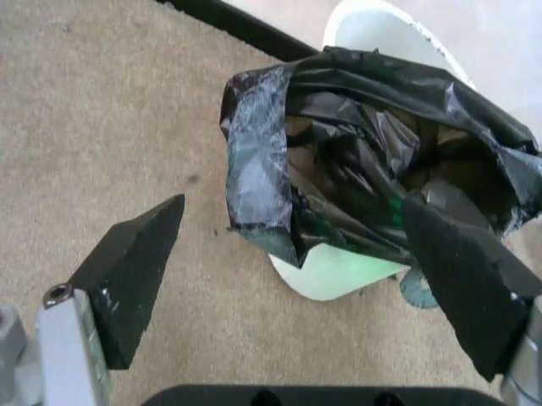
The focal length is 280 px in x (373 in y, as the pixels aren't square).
* **Euclidean the carpet located at (x=102, y=127)–pixel (x=270, y=282):** 321 millimetres
* **camera-to-pixel (x=167, y=349) distance:** 334 millimetres
* **pixel (x=440, y=158) vs the carpet located at (x=102, y=127) farther:** the carpet located at (x=102, y=127)
